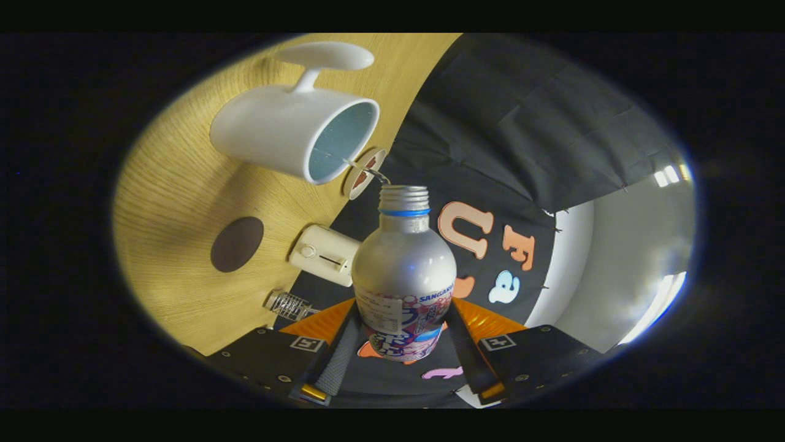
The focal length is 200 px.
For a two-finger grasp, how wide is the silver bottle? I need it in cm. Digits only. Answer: 5.9
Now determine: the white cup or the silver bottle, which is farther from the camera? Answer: silver bottle
